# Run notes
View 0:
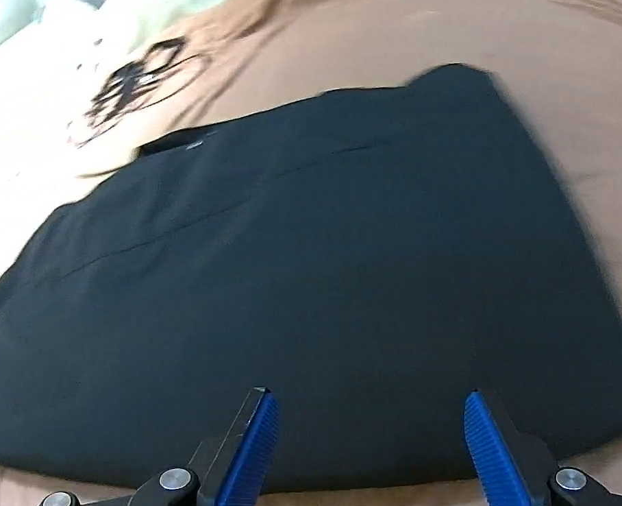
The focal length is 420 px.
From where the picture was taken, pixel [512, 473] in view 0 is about 0.072 meters away.
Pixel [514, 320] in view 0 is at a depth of 0.180 meters.
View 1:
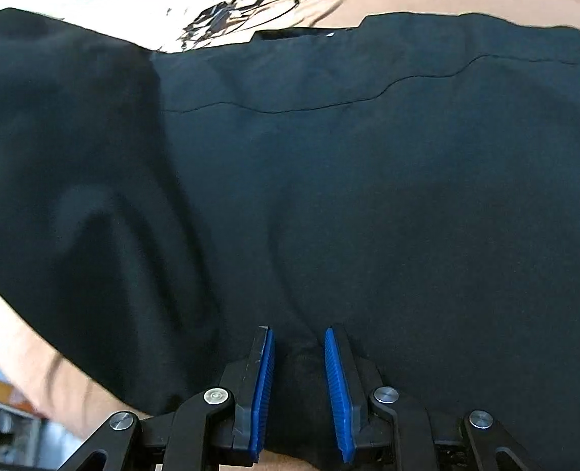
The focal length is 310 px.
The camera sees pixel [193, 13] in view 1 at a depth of 0.722 meters.
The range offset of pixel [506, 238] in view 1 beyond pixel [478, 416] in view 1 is 0.059 meters.
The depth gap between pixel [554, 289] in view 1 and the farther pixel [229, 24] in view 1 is 0.514 meters.
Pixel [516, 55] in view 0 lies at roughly 0.379 meters from the camera.
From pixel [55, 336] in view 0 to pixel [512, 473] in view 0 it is 0.388 meters.
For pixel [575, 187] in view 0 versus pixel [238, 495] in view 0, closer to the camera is pixel [238, 495] in view 0.
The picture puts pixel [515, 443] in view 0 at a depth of 0.081 meters.
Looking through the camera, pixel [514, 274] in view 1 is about 0.114 meters away.
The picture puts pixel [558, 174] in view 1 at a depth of 0.123 meters.
